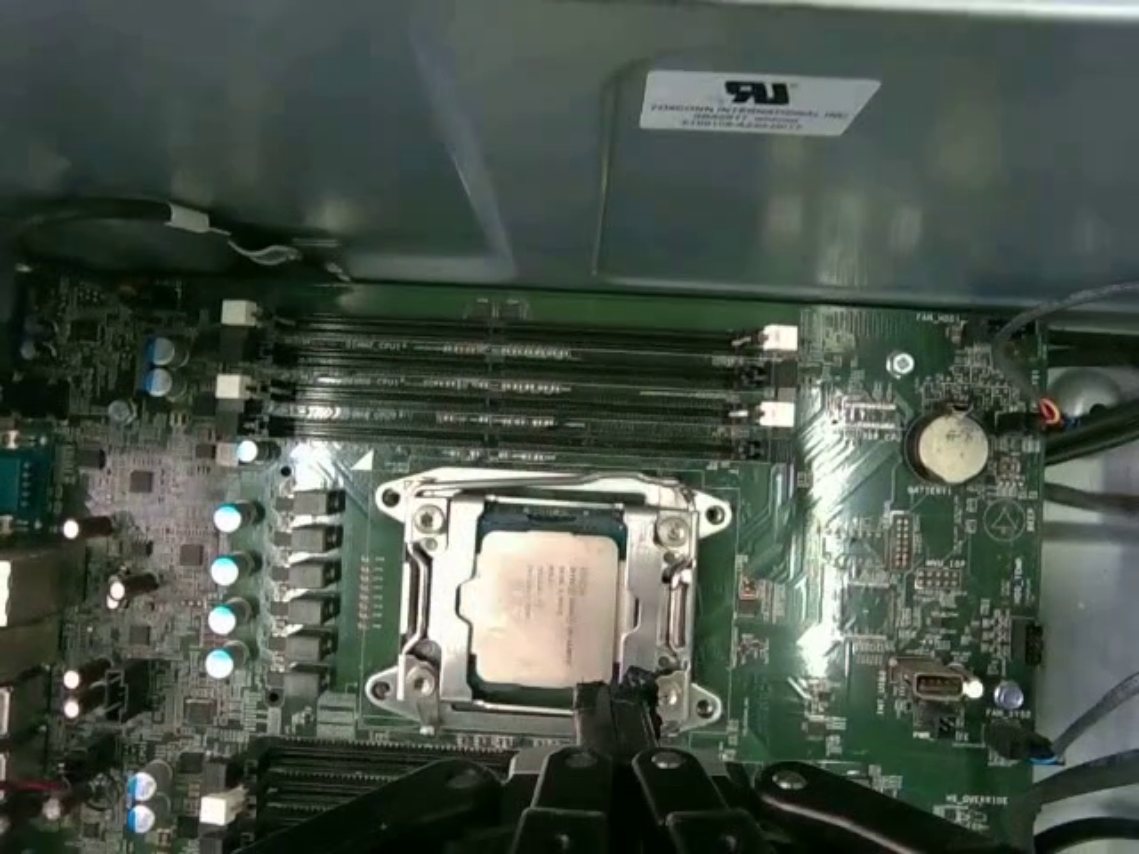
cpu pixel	543,605
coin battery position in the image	944,445
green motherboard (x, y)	855,570
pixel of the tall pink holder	Can't see any tall pink holder
